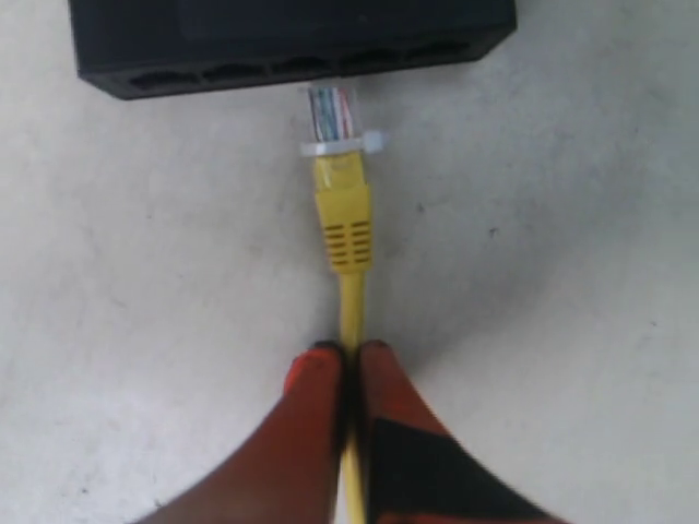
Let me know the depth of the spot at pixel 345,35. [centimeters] about 9.4 cm
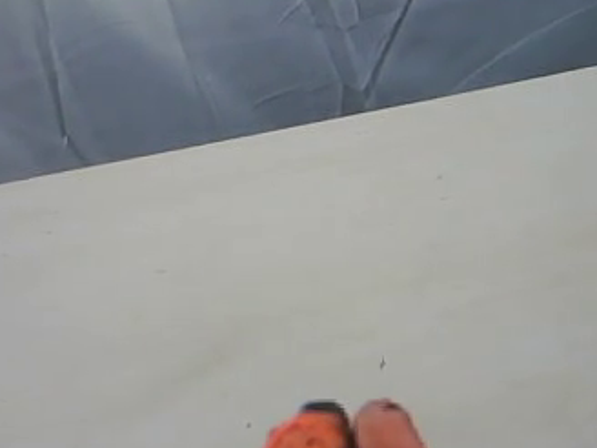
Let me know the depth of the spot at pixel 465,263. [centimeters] about 56.6 cm
